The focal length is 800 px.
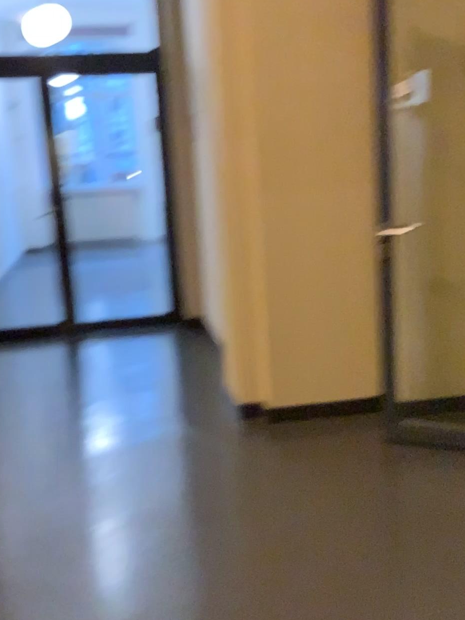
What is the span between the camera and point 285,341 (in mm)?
4279

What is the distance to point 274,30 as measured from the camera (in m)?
3.99

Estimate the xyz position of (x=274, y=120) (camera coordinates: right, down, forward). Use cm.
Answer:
(21, -96, 408)

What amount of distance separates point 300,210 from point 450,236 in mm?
769

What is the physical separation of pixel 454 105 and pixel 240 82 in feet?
3.55

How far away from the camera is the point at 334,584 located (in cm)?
266

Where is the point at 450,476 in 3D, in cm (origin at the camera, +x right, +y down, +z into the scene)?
(95, 72, 346)

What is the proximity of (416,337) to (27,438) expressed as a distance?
2.06 metres

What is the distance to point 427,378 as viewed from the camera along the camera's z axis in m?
4.09

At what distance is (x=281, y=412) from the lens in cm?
433

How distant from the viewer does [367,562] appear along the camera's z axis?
2.79 m

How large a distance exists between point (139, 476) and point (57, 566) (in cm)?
77

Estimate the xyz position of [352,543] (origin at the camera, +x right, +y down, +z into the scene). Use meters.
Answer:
(0.44, 0.85, 2.93)

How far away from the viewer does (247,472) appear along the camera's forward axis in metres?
3.63

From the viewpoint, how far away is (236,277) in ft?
13.8

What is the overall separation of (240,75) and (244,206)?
0.66m

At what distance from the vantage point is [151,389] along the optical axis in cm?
471
